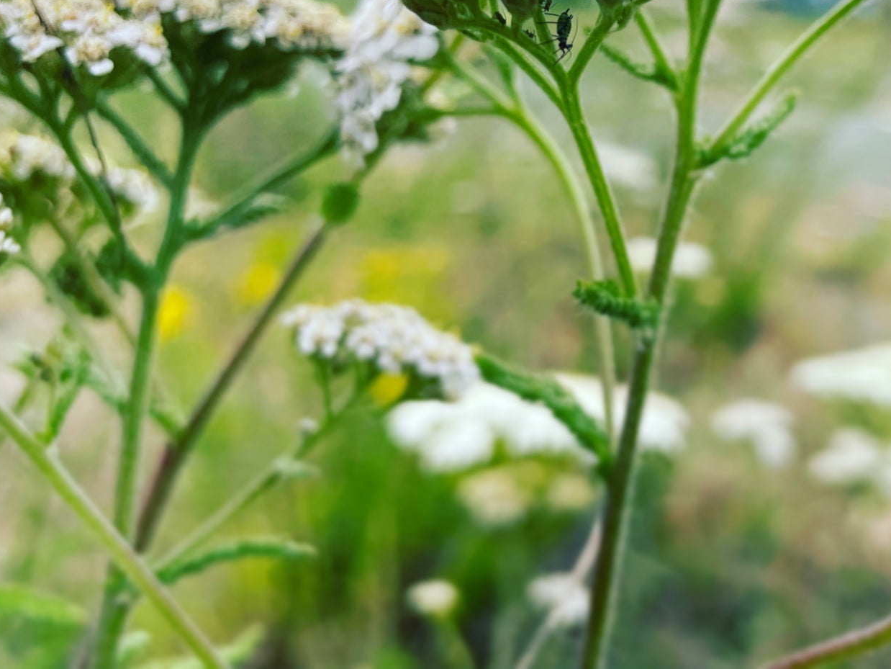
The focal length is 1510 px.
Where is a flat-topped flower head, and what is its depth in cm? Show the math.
Pixel: (386, 346)
Endpoints: (281, 316), (477, 372)
Apparent size = √((477 − 281)² + (372 − 316)²) = 204 px
Physical size ≈ 2.4 cm
Distance from the camera = focal length × physical size / apparent size = 1510 × 2.4 / 204 = 17.8 cm
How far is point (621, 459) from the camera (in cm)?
15.7
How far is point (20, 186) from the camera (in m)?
0.163
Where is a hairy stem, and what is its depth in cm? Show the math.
Pixel: (219, 393)
Endpoints: (134, 543), (322, 222)
Apparent size = √((322 − 134)² + (543 − 222)²) = 372 px
Physical size ≈ 4.3 cm
Distance from the camera = focal length × physical size / apparent size = 1510 × 4.3 / 372 = 17.5 cm
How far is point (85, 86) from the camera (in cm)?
15.5
